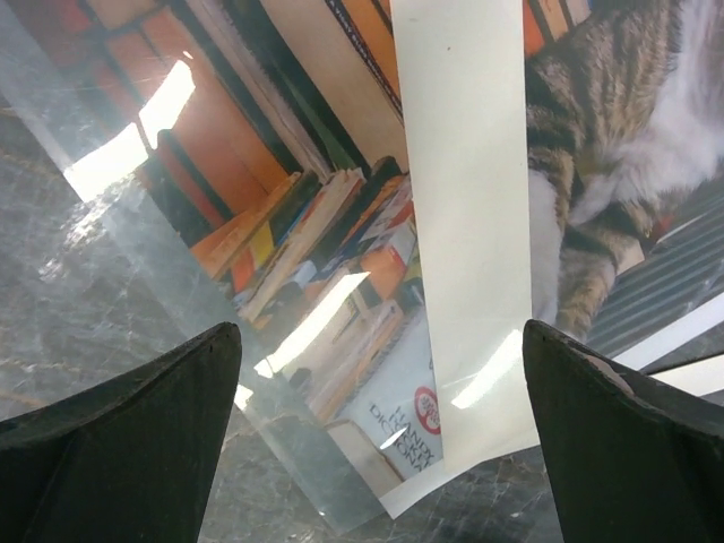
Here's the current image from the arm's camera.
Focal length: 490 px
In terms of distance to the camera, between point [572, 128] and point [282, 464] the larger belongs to point [282, 464].
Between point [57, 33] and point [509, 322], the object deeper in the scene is point [509, 322].
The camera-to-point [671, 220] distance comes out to 22.1 cm.
